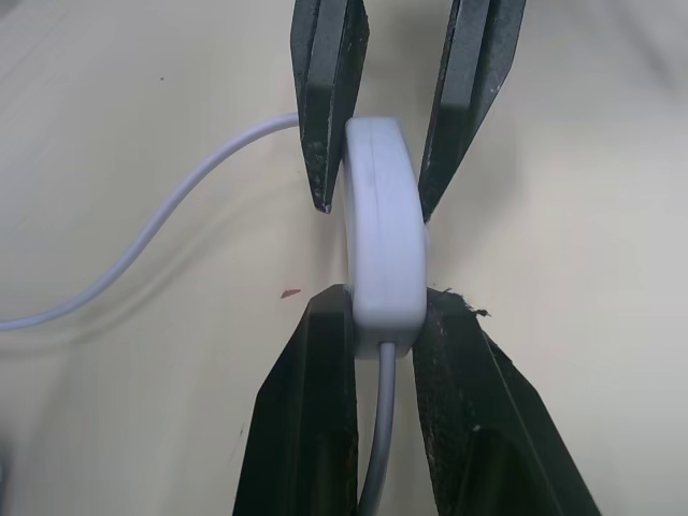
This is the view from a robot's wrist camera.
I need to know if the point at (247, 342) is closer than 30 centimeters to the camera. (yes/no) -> Yes.
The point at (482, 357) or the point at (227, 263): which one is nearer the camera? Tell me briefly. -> The point at (482, 357) is closer.
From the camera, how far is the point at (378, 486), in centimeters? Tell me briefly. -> 7.8 centimeters, roughly.
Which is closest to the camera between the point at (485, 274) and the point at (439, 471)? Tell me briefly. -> Going with the point at (439, 471).
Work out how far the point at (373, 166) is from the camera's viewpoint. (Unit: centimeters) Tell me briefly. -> Roughly 8.9 centimeters.
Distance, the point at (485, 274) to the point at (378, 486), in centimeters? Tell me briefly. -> My estimate is 8.1 centimeters.
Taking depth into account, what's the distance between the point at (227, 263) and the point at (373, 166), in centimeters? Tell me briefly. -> Roughly 8.9 centimeters in a straight line.
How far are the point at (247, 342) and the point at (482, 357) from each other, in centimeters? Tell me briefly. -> Looks like 9.1 centimeters.
